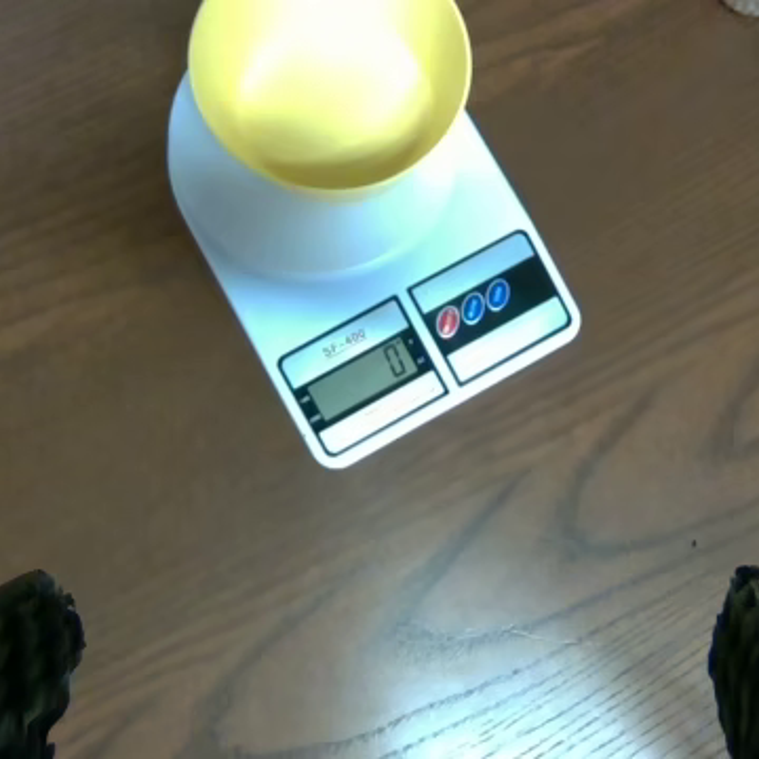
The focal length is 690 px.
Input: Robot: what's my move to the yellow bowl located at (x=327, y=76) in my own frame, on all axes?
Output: Left 1.4 inches / up 2.3 inches / forward 11.2 inches.
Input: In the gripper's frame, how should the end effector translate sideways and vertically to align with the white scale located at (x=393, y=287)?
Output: Left 0.2 inches / down 1.4 inches.
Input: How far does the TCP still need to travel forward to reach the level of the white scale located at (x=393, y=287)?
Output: 10.0 inches.
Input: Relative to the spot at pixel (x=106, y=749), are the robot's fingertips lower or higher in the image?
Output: Higher.
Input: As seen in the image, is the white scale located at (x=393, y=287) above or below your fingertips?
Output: Above.
